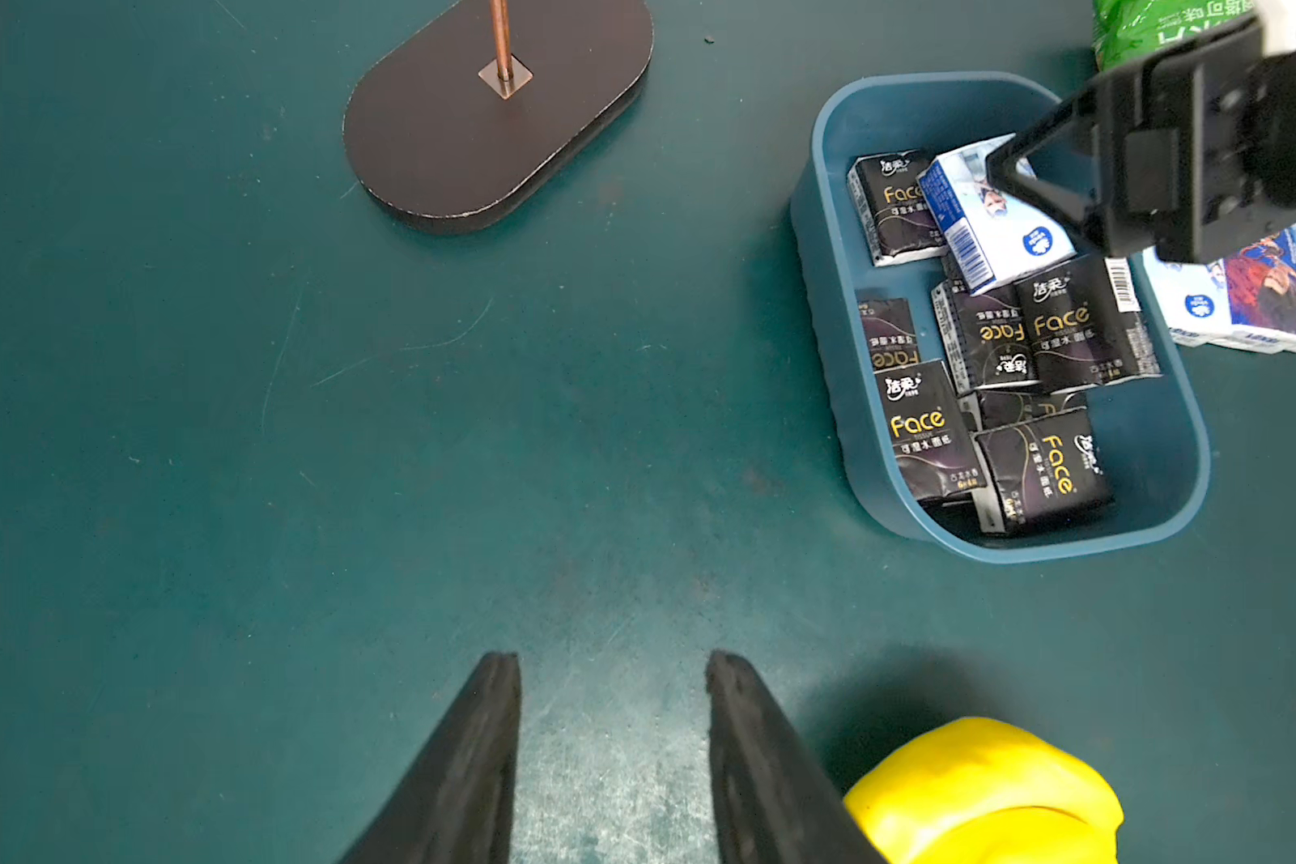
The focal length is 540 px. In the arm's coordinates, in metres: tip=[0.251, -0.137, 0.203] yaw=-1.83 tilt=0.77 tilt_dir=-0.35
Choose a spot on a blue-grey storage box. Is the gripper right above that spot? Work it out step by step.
Blue-grey storage box: pixel (934, 113)
Where the gripper would land: (585, 606)
Offset right in the image ≈ 0.195 m
Offset up in the image ≈ 0.248 m
Image right, in the arm's axes = (cos(yaw), sin(yaw)) = (cos(-1.83), sin(-1.83)) = (-0.256, -0.967)
Image up, in the arm's axes = (-sin(yaw), cos(yaw)) = (0.967, -0.256)
Move = offset right · image right + offset up · image up = 0.195 · (-0.256, -0.967) + 0.248 · (0.967, -0.256) = (0.190, -0.252) m
Target = tip + move = (0.251, -0.137) + (0.190, -0.252) = (0.441, -0.389) m
Distance to move = √(0.190² + (-0.252)²) = 0.316 m
Lined up (within 0.02 m)? 0.316 ≥ 0.02, so no
